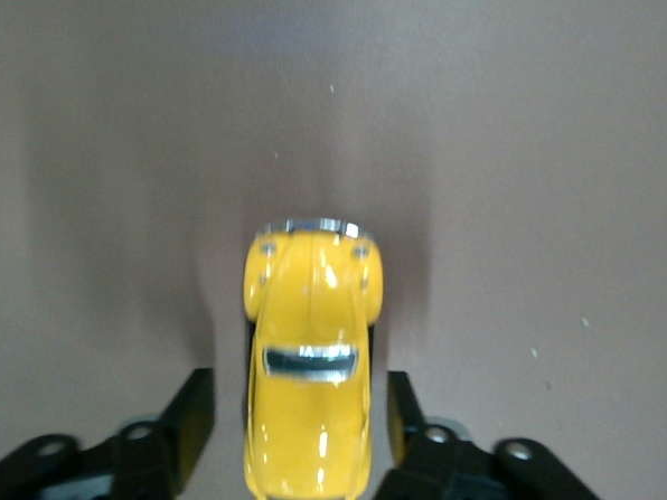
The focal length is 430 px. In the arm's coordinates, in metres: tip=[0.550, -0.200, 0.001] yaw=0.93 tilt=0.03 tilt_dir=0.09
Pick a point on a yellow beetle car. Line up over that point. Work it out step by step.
Yellow beetle car: pixel (312, 377)
Where the gripper would land: (303, 390)
Offset right in the image ≈ 0.004 m
Offset up in the image ≈ 0.020 m
Image right, in the arm's axes = (cos(yaw), sin(yaw)) = (cos(0.93), sin(0.93)) = (0.598, 0.802)
Image up, in the arm's axes = (-sin(yaw), cos(yaw)) = (-0.802, 0.598)
Move = offset right * image right + offset up * image up = 0.004 * (0.598, 0.802) + 0.020 * (-0.802, 0.598) = (-0.014, 0.015) m
Target = tip + move = (0.550, -0.200) + (-0.014, 0.015) = (0.536, -0.185) m
Distance to move = sqrt((-0.014)^2 + 0.015^2) = 0.021 m
Lined up already (within 0.02 m)? 0.021 >= 0.02, so no
